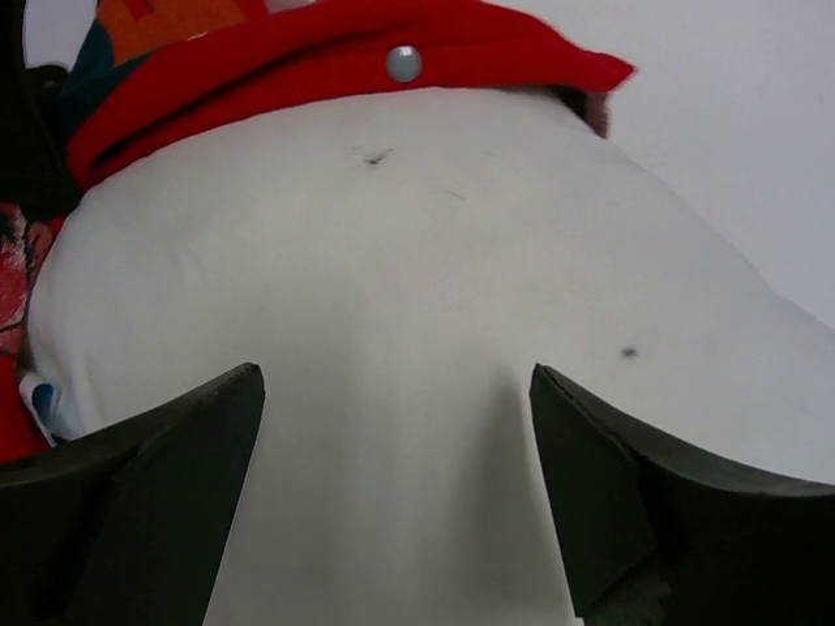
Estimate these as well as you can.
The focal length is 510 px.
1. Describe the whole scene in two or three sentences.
A large, smooth white surface with a few small dark marks fills most of the view, with a plain pale background at the upper right. Red fabric with a round, silvery fastener lies along the top, and more red patterned material shows at the left edge. Two dark gripper fingers reach in from the lower corners.
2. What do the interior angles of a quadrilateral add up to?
360 degrees
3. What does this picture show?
It shows a gripper's two dark fingers in front of a large white surface, with red fabric bearing a round, silvery fastener along the top.
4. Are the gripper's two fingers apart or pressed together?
Apart
